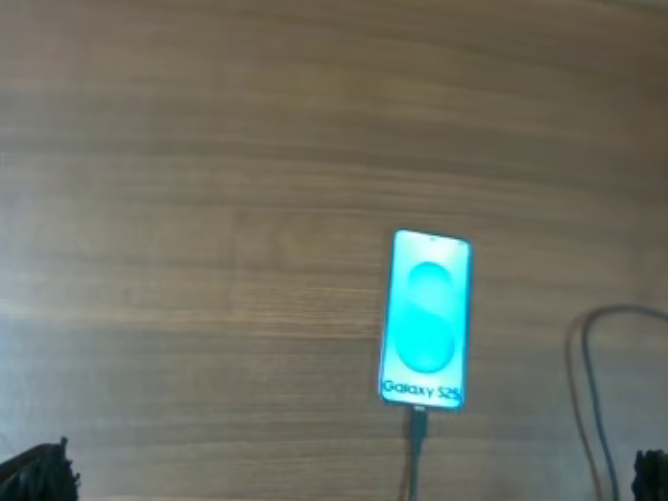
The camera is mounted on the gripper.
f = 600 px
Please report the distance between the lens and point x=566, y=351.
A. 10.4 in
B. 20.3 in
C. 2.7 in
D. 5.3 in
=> B. 20.3 in
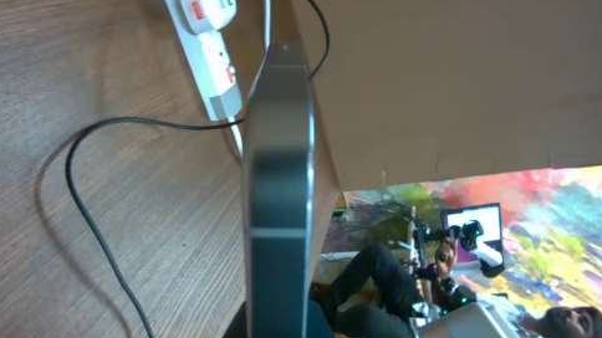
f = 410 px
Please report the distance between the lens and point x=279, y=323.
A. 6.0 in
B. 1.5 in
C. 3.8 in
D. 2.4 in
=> D. 2.4 in
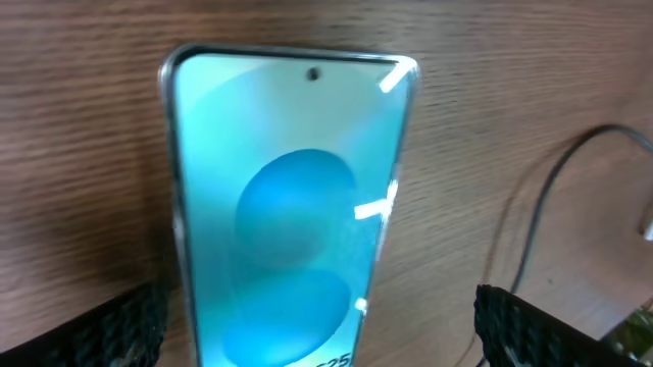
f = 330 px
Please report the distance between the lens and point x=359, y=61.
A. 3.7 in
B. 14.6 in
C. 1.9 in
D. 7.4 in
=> A. 3.7 in
